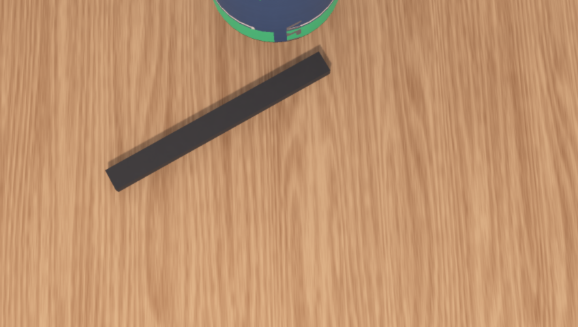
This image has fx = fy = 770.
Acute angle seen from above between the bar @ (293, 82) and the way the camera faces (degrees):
63°
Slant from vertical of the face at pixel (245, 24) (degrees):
0°
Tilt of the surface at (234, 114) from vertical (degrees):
90°
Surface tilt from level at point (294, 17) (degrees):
90°
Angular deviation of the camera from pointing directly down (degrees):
10°
